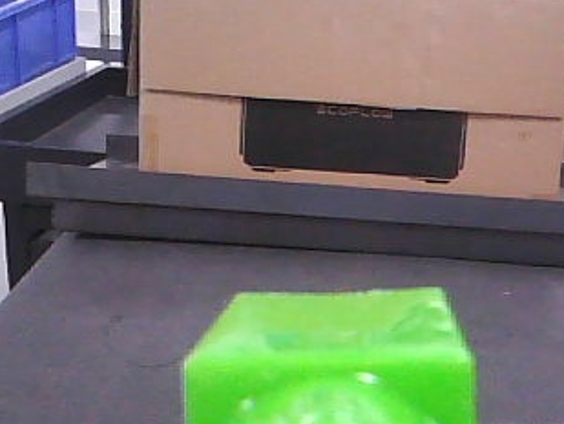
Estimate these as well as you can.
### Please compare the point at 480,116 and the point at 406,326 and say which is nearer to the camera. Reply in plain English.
The point at 406,326 is closest.

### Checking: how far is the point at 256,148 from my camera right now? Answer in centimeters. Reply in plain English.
96.6cm, roughly.

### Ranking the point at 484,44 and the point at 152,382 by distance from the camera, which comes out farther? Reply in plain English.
That would be the point at 484,44.

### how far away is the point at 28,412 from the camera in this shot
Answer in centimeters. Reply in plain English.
The camera is 68.2cm from the point at 28,412.

